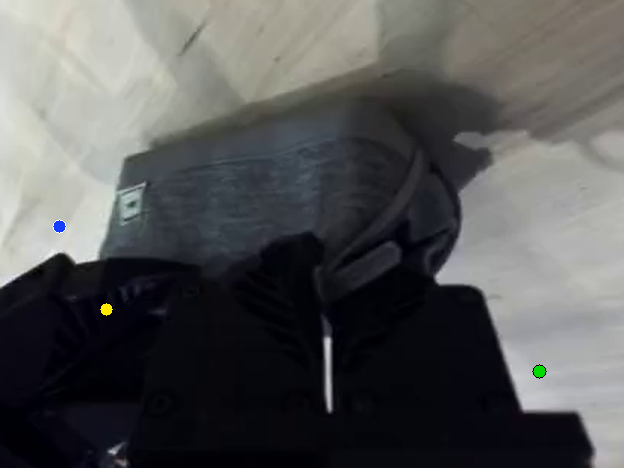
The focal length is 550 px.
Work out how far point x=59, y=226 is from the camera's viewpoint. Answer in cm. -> 52.5 centimetres
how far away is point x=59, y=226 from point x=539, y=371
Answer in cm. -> 42.9 centimetres
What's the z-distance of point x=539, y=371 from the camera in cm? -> 34.8 centimetres
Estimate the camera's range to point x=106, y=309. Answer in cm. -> 22.7 centimetres
